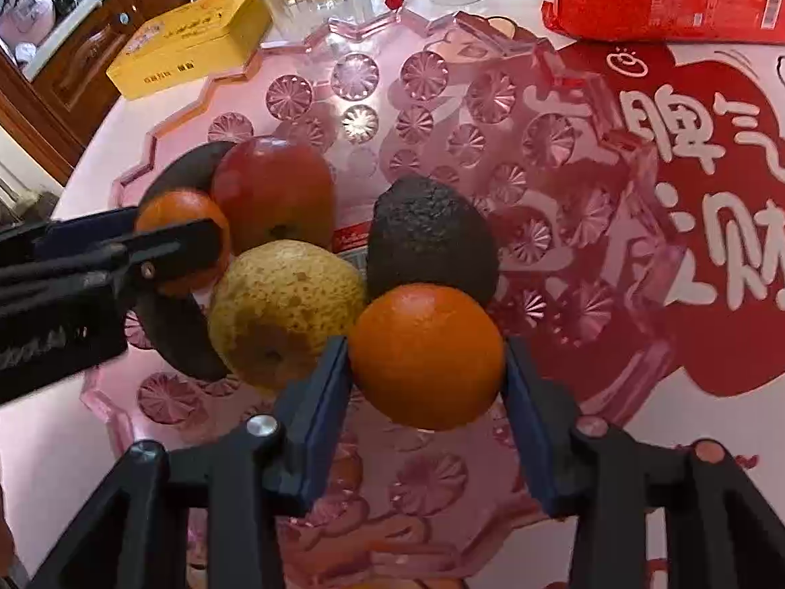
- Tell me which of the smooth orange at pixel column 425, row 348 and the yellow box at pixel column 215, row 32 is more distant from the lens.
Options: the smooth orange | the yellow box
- the yellow box
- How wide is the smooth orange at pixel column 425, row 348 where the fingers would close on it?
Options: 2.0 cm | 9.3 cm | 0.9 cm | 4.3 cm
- 4.3 cm
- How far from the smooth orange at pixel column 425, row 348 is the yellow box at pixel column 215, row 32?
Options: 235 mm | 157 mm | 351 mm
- 351 mm
